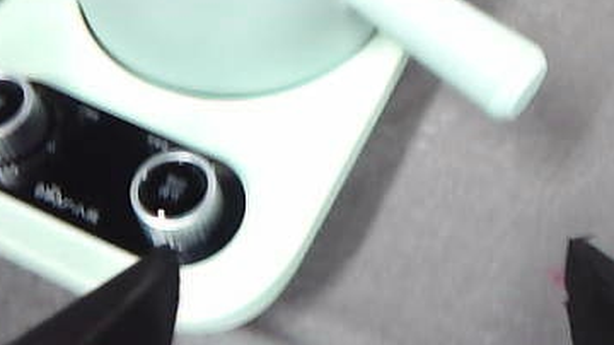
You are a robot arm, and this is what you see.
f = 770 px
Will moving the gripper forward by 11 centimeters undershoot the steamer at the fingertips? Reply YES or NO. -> YES
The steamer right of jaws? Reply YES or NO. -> NO
